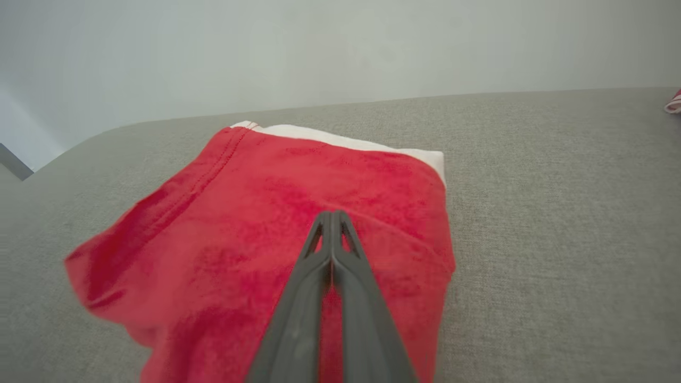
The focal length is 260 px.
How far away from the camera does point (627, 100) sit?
24.3cm

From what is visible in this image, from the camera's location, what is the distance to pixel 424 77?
466 mm

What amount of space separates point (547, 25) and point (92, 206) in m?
0.659

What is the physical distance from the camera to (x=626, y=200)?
155mm

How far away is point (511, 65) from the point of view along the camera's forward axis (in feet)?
1.386

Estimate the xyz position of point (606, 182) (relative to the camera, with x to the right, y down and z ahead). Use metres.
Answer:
(0.179, -0.019, 0.168)

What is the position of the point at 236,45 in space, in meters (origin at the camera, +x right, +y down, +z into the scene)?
(-0.203, -0.321, 0.501)

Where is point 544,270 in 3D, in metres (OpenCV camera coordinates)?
(0.108, 0.032, 0.136)

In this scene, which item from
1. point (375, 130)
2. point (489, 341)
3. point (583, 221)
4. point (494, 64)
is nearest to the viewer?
point (489, 341)

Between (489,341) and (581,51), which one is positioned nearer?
(489,341)

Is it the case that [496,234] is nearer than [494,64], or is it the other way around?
[496,234]

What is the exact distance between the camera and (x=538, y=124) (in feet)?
0.764

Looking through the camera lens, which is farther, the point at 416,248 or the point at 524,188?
the point at 524,188

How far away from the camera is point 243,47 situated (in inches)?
19.64

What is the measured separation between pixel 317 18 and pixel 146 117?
52.6cm

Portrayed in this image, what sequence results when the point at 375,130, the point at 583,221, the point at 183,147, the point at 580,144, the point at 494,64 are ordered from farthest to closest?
1. the point at 494,64
2. the point at 183,147
3. the point at 375,130
4. the point at 580,144
5. the point at 583,221

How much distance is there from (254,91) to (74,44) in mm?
456

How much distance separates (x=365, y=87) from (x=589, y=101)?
34.4 cm

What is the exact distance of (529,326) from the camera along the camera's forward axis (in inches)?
4.72

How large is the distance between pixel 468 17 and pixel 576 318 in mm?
454

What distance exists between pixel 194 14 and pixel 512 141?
1.909 ft

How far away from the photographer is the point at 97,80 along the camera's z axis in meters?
0.625

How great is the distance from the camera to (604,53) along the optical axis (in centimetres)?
37.9
